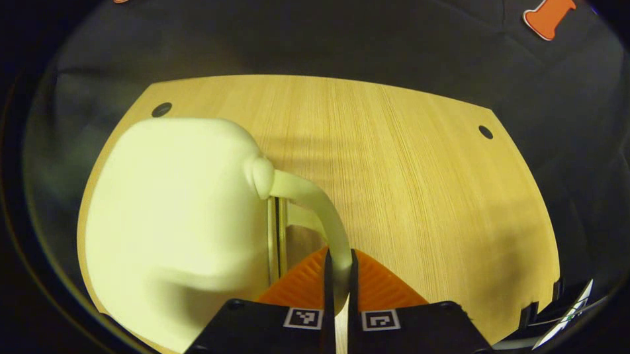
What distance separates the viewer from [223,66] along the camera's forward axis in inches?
14.98

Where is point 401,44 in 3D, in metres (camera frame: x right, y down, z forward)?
(0.155, -0.288, 0.302)

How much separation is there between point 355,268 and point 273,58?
44.1 centimetres

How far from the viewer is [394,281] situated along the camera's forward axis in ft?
0.307

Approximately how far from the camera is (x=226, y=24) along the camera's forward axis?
268 millimetres

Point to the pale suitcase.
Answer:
(175, 229)

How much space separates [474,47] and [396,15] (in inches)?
7.36

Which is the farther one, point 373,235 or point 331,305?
point 373,235

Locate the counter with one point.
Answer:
[409, 188]

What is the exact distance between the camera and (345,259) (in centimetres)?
12.1

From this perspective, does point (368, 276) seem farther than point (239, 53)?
No

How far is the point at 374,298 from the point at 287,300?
1.57 inches

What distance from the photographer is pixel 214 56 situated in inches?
13.67

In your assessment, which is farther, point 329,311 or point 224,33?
point 224,33

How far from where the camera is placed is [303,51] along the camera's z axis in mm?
354

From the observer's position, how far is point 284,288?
0.093 metres

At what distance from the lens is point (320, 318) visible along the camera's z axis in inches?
2.50

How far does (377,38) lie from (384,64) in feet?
0.253

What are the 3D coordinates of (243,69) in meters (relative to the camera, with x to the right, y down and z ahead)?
(-0.166, -0.265, 0.395)
